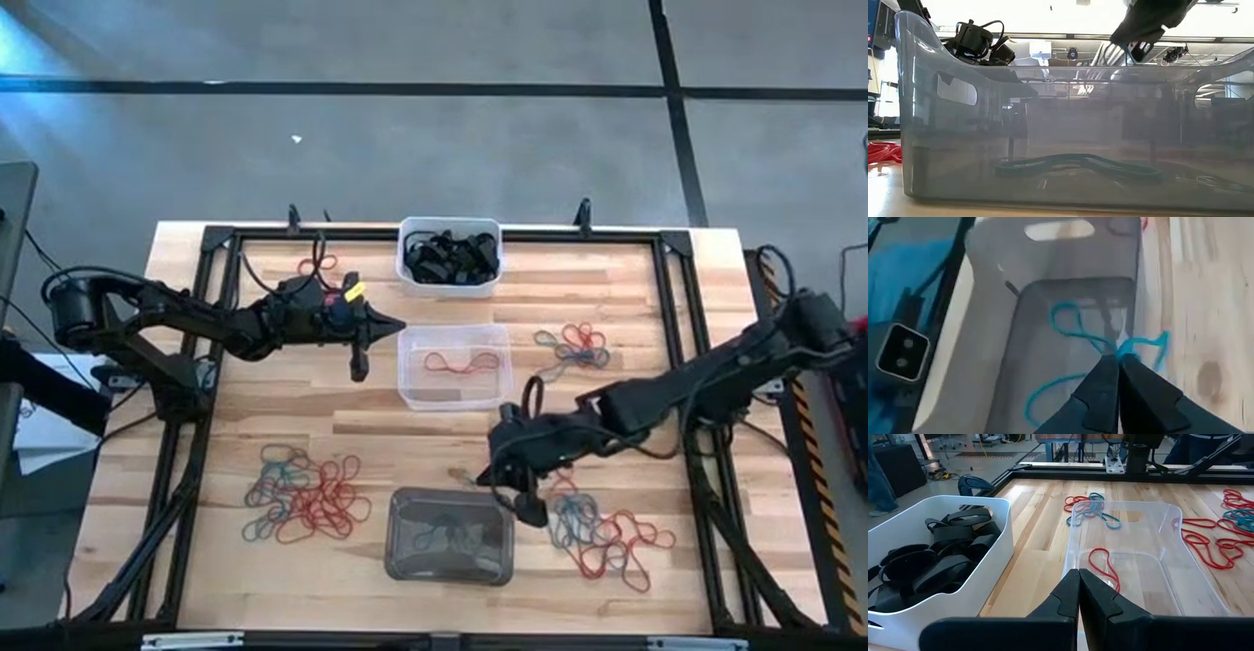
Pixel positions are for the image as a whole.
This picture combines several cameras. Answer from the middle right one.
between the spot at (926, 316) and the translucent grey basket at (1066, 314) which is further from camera That's the spot at (926, 316).
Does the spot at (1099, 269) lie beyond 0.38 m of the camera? nope
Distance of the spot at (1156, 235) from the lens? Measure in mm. 287 mm, roughly.
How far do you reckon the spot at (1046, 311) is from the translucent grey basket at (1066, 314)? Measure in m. They're about 0.020 m apart.
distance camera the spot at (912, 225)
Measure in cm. The depth is 202.5 cm.
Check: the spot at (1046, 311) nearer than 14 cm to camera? nope
